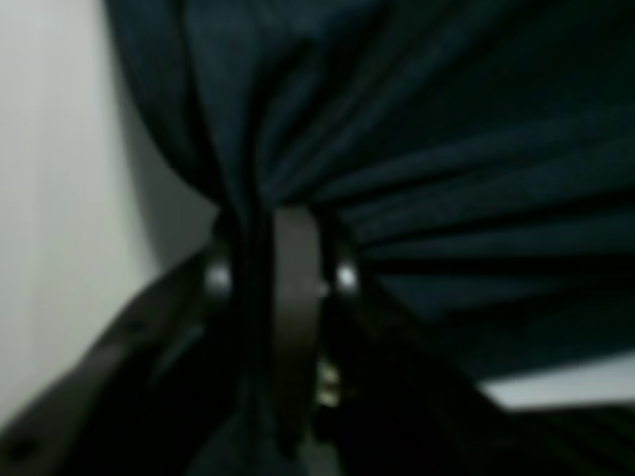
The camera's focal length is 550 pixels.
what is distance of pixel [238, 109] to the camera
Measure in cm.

About 13.6 centimetres

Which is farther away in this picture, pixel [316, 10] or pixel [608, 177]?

Pixel [608, 177]

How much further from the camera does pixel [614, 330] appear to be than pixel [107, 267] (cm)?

About 2.5 centimetres

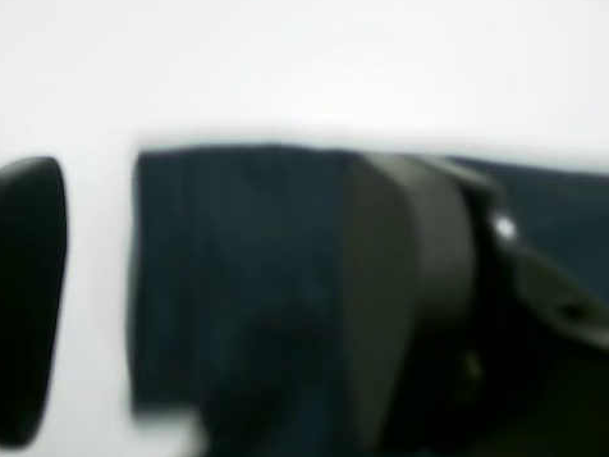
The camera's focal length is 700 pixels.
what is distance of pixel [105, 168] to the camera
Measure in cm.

About 24.1 centimetres

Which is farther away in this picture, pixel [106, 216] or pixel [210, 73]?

Pixel [210, 73]

